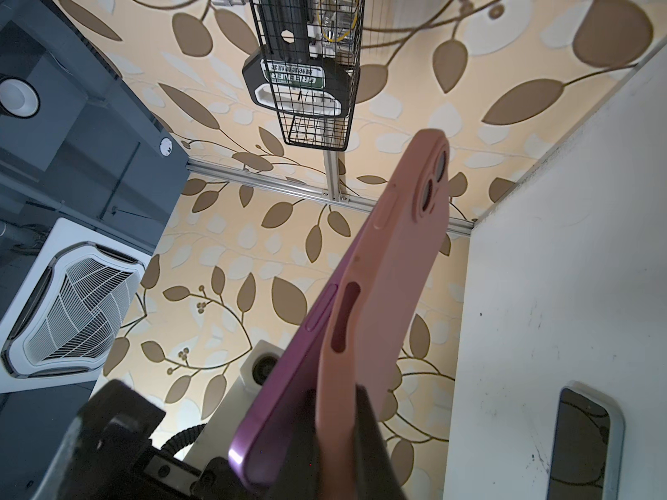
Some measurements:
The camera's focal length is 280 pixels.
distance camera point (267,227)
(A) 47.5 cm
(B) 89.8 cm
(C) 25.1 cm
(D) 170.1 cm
(B) 89.8 cm
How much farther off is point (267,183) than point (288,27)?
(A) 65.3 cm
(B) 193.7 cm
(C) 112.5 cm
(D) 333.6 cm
(A) 65.3 cm
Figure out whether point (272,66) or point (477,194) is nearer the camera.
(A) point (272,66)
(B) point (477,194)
(A) point (272,66)
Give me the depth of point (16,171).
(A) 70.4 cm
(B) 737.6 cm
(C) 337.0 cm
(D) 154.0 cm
(D) 154.0 cm
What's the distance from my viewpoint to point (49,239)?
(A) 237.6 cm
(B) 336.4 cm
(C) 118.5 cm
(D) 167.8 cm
(D) 167.8 cm
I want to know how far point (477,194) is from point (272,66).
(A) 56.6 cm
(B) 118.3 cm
(A) 56.6 cm
